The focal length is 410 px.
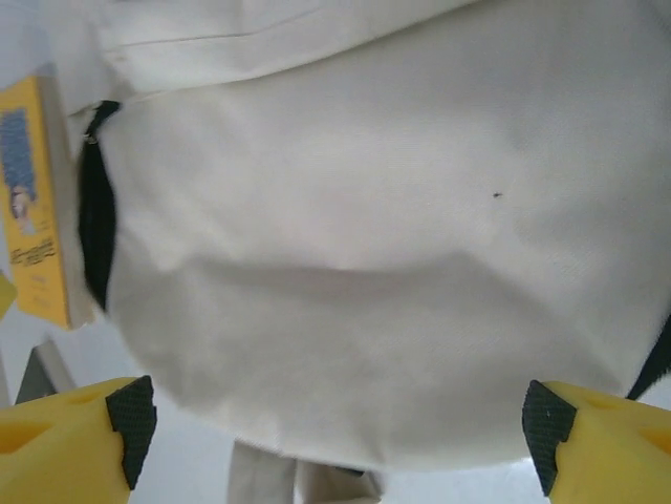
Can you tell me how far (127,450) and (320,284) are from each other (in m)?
0.11

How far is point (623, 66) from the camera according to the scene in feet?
0.36

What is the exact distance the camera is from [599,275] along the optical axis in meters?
0.12

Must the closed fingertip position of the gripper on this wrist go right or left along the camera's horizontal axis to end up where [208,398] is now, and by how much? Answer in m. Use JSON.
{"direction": "left", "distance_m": 0.057}

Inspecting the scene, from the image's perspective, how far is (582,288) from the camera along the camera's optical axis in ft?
0.40

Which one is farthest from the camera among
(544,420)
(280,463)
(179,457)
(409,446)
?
(179,457)

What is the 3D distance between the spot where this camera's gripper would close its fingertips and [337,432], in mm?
65

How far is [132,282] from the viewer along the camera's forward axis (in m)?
0.24

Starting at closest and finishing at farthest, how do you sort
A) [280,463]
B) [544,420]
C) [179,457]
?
[544,420] → [280,463] → [179,457]

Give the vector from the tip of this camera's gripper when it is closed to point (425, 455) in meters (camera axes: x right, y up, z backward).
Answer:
(0.029, -0.033, -0.039)

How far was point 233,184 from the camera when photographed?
211 mm

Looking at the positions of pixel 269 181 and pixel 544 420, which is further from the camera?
pixel 269 181

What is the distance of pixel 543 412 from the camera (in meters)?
0.09

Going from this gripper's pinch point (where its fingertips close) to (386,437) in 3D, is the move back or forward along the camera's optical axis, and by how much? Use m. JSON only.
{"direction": "forward", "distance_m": 0.047}

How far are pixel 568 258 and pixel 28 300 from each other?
470 mm

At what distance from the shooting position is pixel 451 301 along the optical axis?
0.488ft

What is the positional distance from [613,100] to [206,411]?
18.7 cm

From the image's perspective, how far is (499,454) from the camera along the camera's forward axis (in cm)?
12.5

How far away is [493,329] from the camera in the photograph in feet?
0.46

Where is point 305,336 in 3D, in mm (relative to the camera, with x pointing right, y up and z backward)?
(-11, -35, -169)

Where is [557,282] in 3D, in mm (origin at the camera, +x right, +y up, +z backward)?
(69, -10, -125)

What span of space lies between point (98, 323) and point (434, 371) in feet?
1.07

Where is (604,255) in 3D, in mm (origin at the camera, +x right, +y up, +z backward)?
(78, -2, -117)

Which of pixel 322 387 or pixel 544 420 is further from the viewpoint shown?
pixel 322 387

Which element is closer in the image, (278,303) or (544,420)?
(544,420)

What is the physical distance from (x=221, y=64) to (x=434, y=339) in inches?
6.05

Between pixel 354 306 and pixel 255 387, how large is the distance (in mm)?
54
